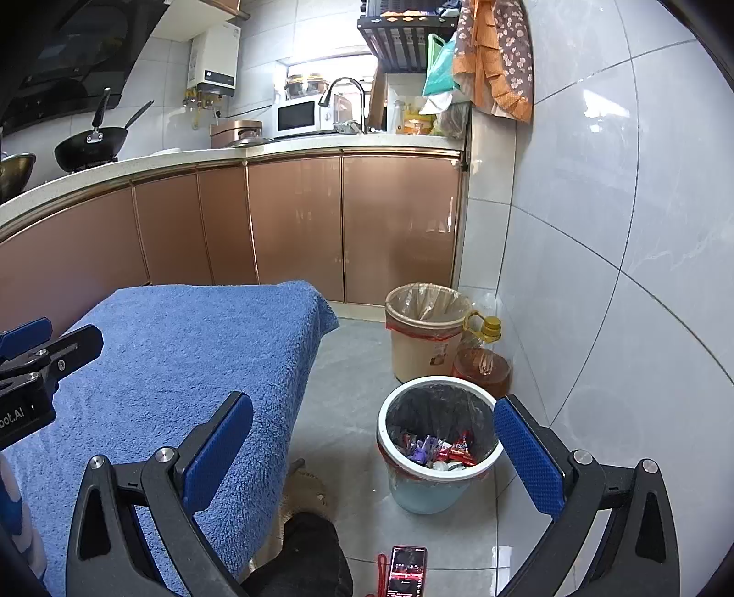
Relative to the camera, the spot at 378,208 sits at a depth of 1.041 m.
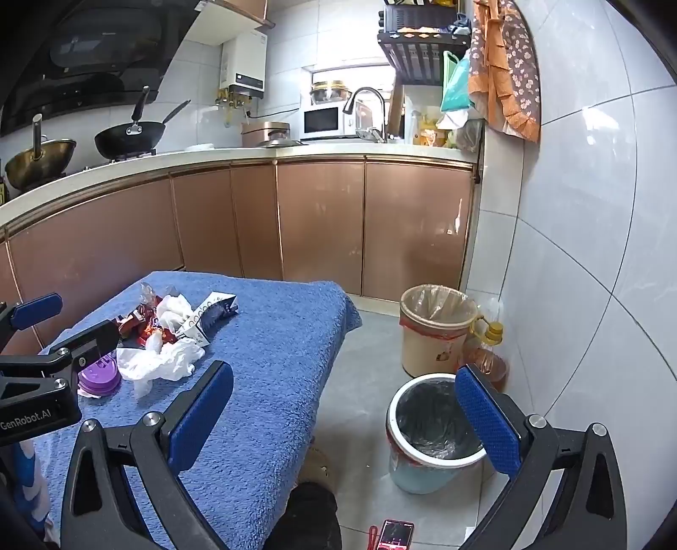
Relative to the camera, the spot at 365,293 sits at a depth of 1.272 m.
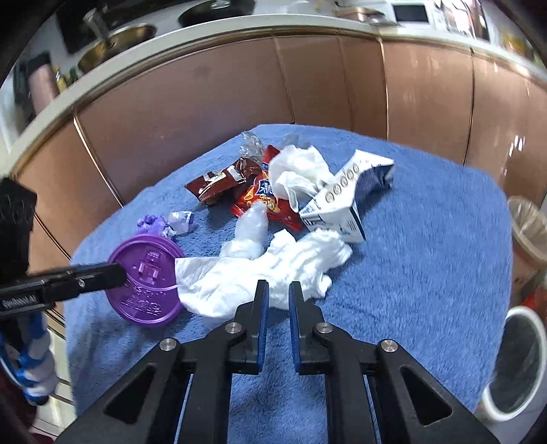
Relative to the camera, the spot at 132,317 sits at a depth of 0.134 m.
